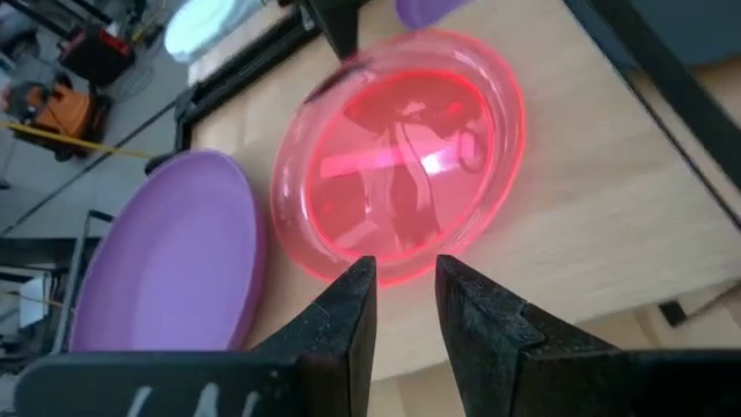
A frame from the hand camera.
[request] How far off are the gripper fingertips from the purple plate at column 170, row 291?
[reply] 24.4 cm.
